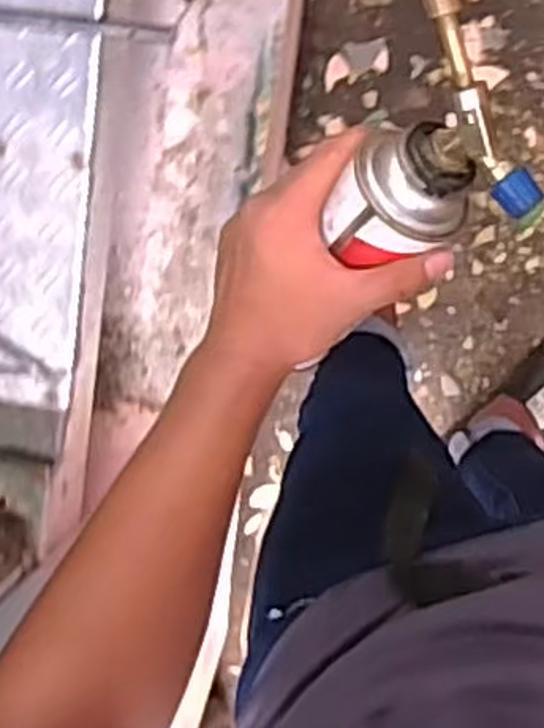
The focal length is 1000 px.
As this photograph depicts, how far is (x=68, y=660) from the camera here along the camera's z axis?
43.8 centimetres

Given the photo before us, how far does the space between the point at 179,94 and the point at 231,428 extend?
624 mm

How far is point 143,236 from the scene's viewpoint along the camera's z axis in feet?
3.567

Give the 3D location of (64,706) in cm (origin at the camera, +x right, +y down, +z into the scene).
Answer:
(-8.4, 13.8, 42.8)

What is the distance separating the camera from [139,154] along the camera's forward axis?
1053 millimetres

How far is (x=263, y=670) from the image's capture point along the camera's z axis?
57.1cm

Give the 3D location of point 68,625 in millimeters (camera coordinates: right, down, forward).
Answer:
(-86, 110, 447)

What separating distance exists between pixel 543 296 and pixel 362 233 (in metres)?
0.858

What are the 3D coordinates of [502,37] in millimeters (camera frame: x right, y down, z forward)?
(296, -420, 1238)

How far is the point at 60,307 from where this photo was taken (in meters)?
0.901

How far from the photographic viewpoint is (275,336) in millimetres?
508

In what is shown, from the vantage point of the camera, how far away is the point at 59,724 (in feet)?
1.392

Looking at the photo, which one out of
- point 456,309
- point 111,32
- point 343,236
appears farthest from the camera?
point 456,309

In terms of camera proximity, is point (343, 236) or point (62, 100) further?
point (62, 100)

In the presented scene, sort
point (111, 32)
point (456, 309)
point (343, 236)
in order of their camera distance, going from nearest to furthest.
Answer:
1. point (343, 236)
2. point (111, 32)
3. point (456, 309)

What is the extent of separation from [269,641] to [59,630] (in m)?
0.169

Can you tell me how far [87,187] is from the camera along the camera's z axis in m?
0.875

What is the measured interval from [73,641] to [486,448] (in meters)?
0.868

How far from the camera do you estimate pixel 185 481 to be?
18.76 inches

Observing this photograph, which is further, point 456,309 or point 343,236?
point 456,309

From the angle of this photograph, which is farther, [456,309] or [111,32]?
[456,309]

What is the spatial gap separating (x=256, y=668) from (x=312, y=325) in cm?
20.5

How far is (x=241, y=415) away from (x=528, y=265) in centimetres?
87.2
